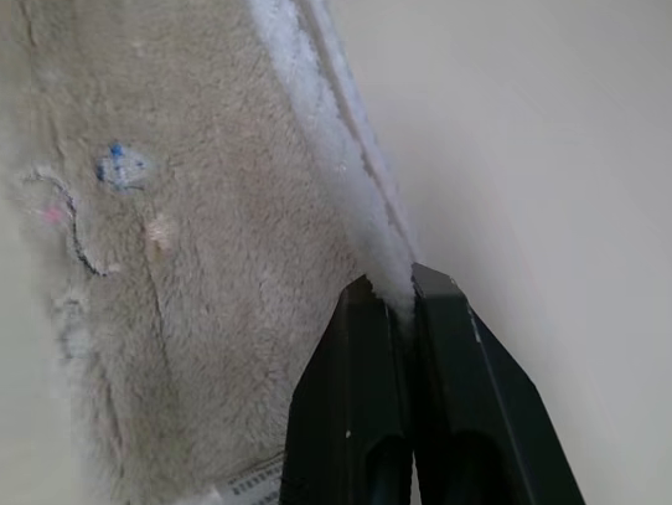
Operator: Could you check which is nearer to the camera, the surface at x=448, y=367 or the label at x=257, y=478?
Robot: The surface at x=448, y=367.
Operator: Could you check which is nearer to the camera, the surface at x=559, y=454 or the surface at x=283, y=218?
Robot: The surface at x=559, y=454.
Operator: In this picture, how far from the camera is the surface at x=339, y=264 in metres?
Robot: 0.109 m.
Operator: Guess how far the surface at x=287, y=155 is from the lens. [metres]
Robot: 0.116 m.
